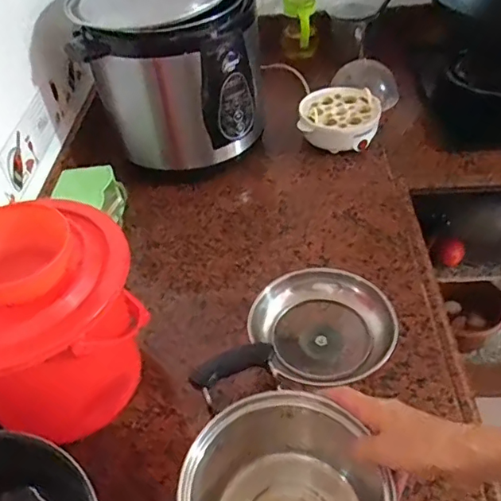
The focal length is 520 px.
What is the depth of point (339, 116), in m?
0.93
